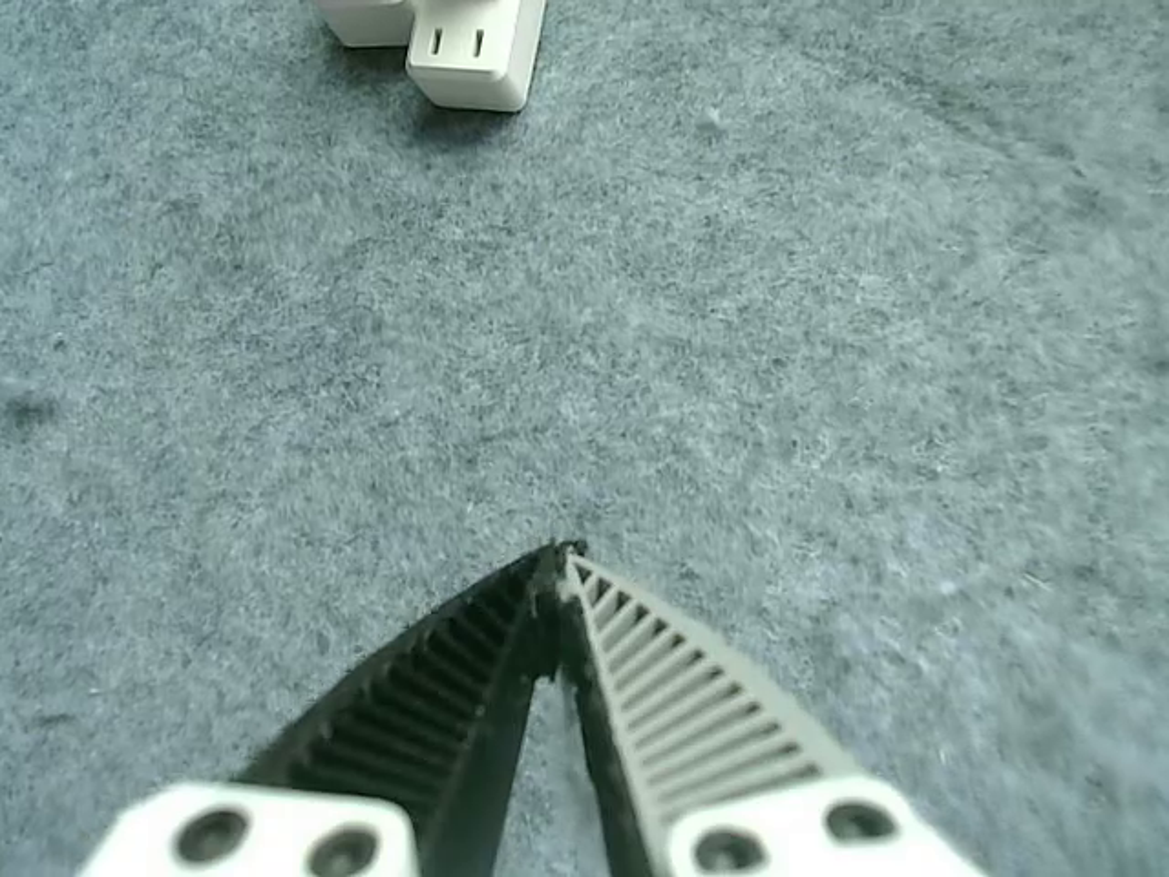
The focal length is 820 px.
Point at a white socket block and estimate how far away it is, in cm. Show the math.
Pixel: (472, 46)
Edge pixels: (408, 55), (534, 55)
Apparent span = 534 − 408 = 126 px
Actual span ≈ 3.3 cm
Distance from the camera = focal length × actual span ÷ apparent span = 820 × 3.3 ÷ 126 = 21.5 cm
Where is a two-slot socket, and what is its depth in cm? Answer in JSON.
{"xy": [435, 37], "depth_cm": 21.7}
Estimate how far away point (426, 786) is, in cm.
8.5
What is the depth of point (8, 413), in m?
0.237
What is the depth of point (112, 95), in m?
0.263
